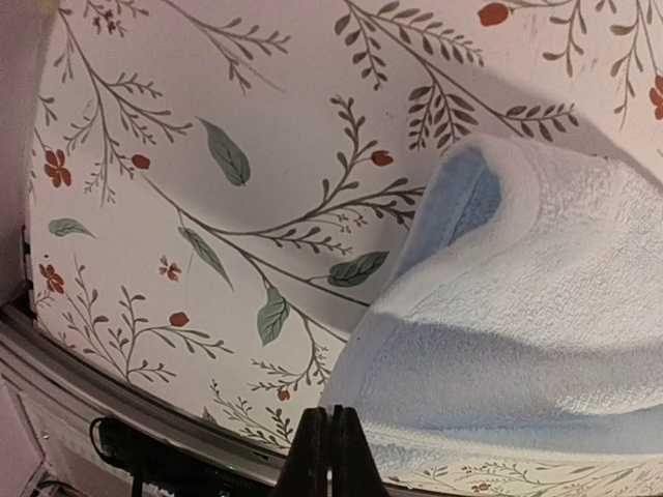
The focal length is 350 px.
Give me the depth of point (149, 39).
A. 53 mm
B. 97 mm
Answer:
B
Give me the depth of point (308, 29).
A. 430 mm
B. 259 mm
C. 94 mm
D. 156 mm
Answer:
C
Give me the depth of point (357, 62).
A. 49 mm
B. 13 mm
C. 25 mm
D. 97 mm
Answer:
D
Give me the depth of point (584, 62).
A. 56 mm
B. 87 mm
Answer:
B
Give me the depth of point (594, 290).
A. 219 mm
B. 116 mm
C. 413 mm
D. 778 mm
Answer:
B
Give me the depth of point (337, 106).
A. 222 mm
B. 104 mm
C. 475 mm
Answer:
B
